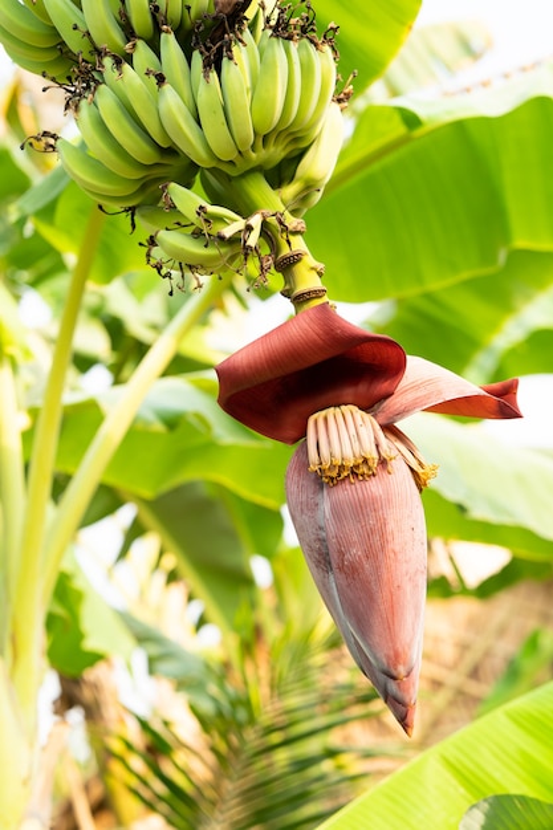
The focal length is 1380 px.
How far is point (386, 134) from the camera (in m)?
2.007
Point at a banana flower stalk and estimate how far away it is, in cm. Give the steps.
Location: (356, 475)
Endpoints: (320, 308), (411, 729)
Span in pixels = sqrt((411 - 320)^2 + (729 - 308)^2) = 431 px
Actual span ≈ 32.8 cm
Depth = focal length * actual span / span in pixels = 1380 * 32.8 / 431 = 105.0 cm
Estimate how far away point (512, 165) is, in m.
2.106
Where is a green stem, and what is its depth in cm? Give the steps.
Location: (44, 484)
Endpoints: (28, 723), (92, 210)
Span in pixels = sqrt((92 - 28)^2 + (723 - 210)^2) = 517 px
Actual span ≈ 71.8 cm
Depth = focal length * actual span / span in pixels = 1380 * 71.8 / 517 = 191.7 cm
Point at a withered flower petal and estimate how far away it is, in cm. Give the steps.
Location: (307, 373)
Endpoints: (219, 397), (401, 348)
Span in pixels = sqrt((401 - 219)^2 + (397 - 348)^2) = 188 px
Actual span ≈ 14.7 cm
Depth = focal length * actual span / span in pixels = 1380 * 14.7 / 188 = 107.9 cm
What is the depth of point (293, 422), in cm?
111.7
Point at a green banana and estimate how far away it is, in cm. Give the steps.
Location: (317, 161)
Endpoints: (292, 211), (341, 110)
Span in pixels = sqrt((341 - 292)^2 + (211 - 110)^2) = 112 px
Actual span ≈ 9.9 cm
Depth = focal length * actual span / span in pixels = 1380 * 9.9 / 112 = 122.0 cm
